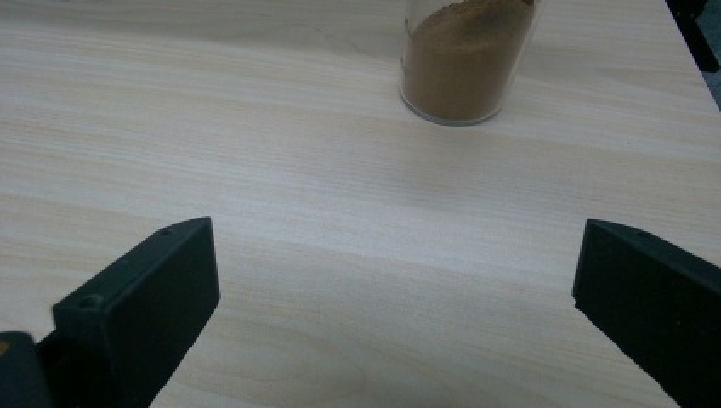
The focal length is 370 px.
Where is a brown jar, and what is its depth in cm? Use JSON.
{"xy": [466, 58], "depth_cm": 16.6}
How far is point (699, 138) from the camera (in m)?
0.188
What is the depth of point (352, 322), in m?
0.138
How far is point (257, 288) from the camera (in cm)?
14.5
